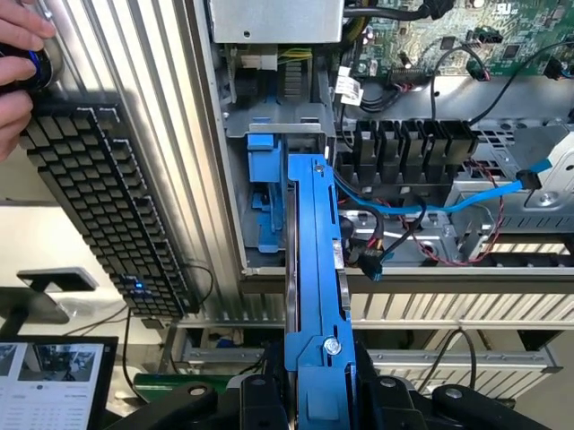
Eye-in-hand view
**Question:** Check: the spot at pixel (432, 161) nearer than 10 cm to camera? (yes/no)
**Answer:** no

